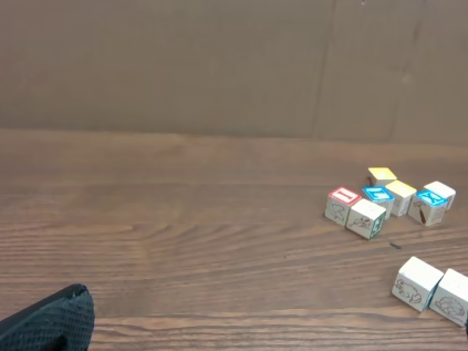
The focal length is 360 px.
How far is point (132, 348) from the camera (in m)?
0.263
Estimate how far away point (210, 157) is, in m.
0.539
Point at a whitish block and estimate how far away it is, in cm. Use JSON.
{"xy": [419, 276], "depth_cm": 31.4}
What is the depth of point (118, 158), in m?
0.513
